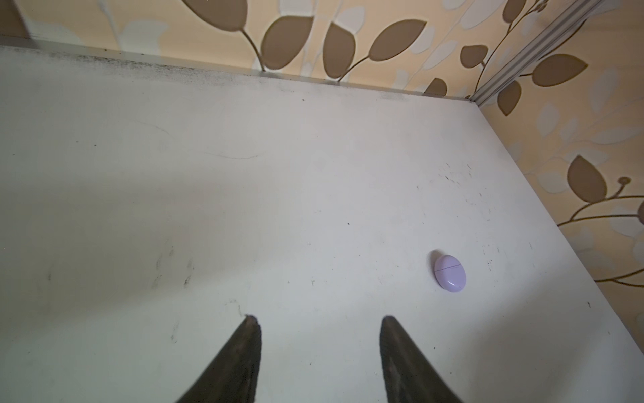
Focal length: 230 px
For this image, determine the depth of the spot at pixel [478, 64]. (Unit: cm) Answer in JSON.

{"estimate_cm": 58.7}

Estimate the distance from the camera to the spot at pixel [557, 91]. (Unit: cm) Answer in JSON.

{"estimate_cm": 57.8}

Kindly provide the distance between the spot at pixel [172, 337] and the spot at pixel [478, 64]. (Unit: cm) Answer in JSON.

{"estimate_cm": 80.1}

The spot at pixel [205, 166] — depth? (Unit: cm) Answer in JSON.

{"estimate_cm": 26.9}

